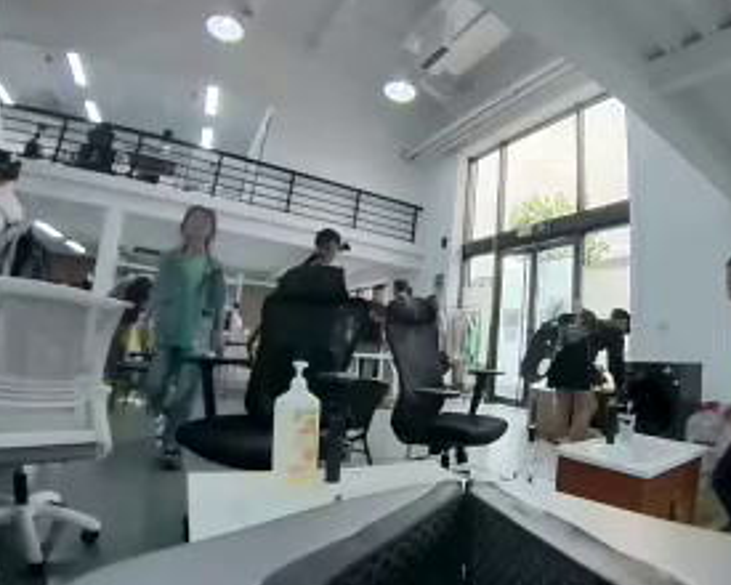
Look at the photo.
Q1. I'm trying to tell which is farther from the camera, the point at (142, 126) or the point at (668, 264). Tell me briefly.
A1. It would be the point at (142, 126).

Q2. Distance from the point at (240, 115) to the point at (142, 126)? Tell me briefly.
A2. approx 1.43 m

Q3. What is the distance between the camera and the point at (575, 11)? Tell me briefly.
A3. Its depth is about 1.48 m.

